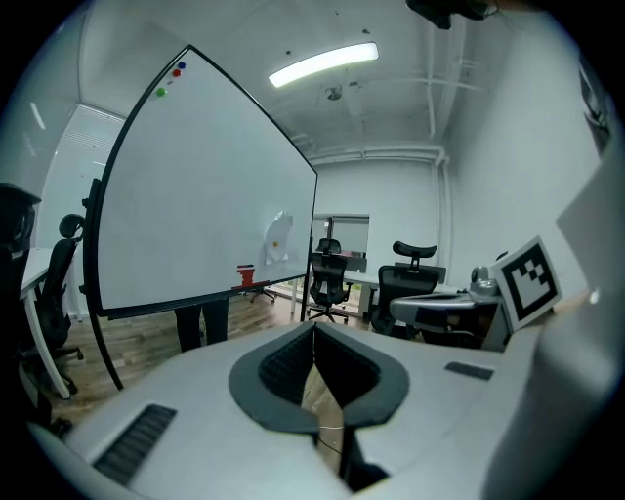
What distance is the spot at pixel column 342, row 234 from the camera at (feet)? 9.3
What's nearer the camera in this picture, the spot at pixel column 270, row 229 or the spot at pixel column 327, row 222? spot at pixel column 270, row 229
What's the distance to the spot at pixel column 410, row 310 from the camera position (feet)? 0.5
Between the spot at pixel column 358, row 319 and the spot at pixel column 357, row 299, which is at greater depth? spot at pixel column 357, row 299
Range to the spot at pixel column 322, row 136 (feet)? 8.2
How long would a straight line from the spot at pixel column 342, row 234 to the spot at pixel column 358, row 319 be (feet)? 5.2
